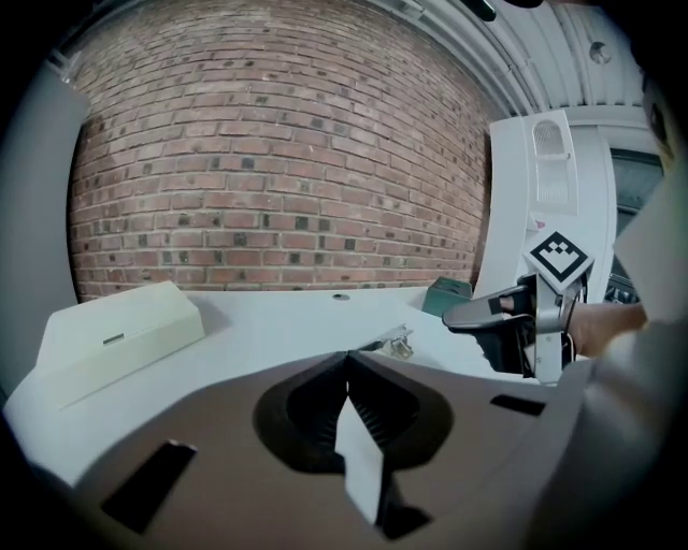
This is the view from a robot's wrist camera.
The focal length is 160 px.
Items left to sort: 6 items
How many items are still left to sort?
6 items
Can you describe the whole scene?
A white work surface stands against a red-brick wall, with a pale cream box-like object on the left and a small shiny metal item and a green object further right. A gripper with dark jaws fills the bottom of the view, and an arm reaches in from the right with another gripper device carrying a black-and-white square marker. A white ceiling with ridges is visible at the upper right.
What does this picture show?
A fisheye view over a gripper's dark jaws shows a white work surface in front of a brick wall, with a second hand-held gripper on the right.
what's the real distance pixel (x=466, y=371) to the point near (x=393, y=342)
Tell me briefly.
Just about 15.2cm.
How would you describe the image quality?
Slightly soft, with strong fisheye distortion and dark corners
